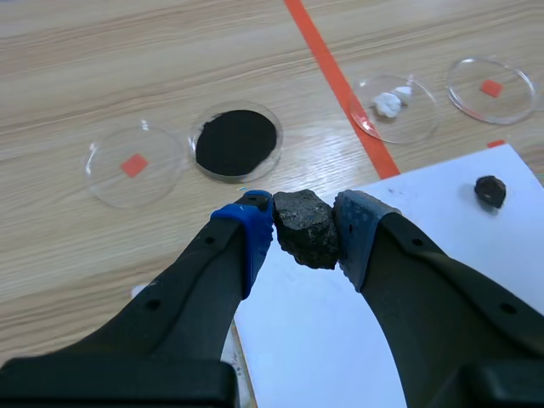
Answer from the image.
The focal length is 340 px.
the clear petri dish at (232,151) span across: 9.0 cm
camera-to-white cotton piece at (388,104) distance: 32.7 cm
